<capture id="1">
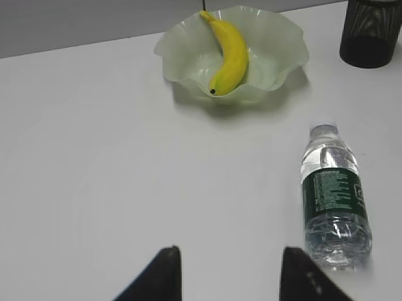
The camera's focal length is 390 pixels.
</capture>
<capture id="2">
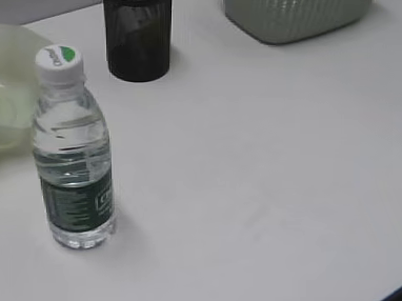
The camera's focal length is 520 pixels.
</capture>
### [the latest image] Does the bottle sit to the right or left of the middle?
left

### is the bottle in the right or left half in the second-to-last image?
right

